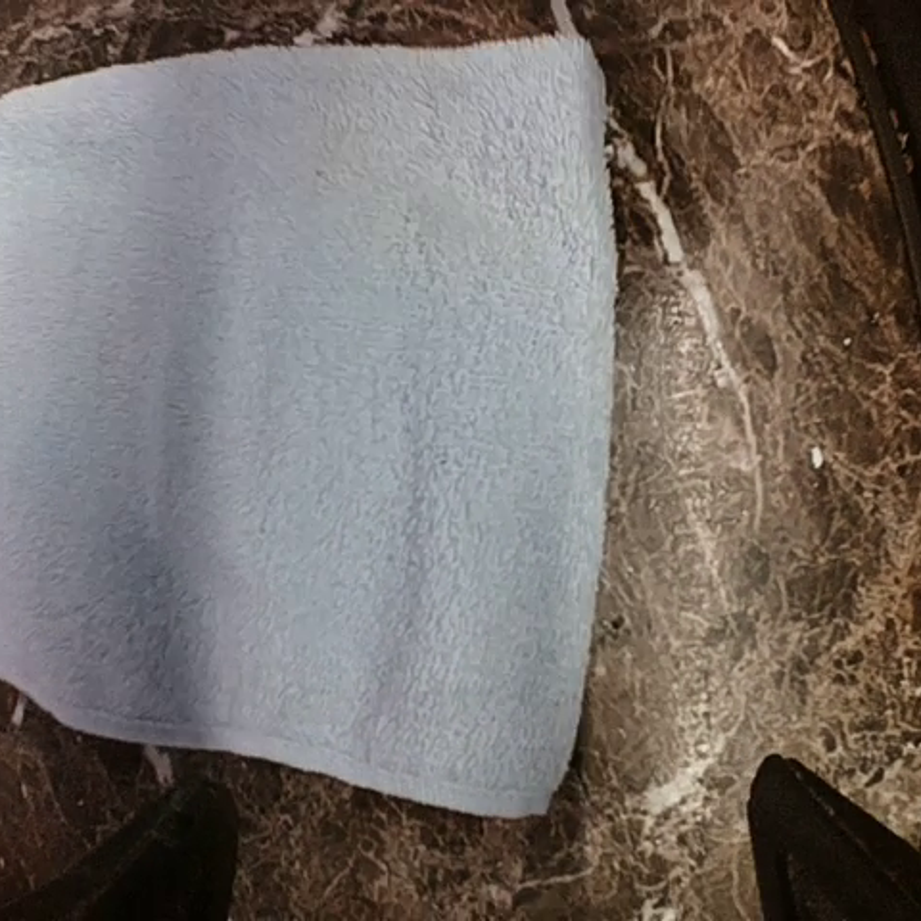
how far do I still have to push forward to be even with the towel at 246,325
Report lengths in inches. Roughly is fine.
3
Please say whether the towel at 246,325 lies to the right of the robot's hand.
No
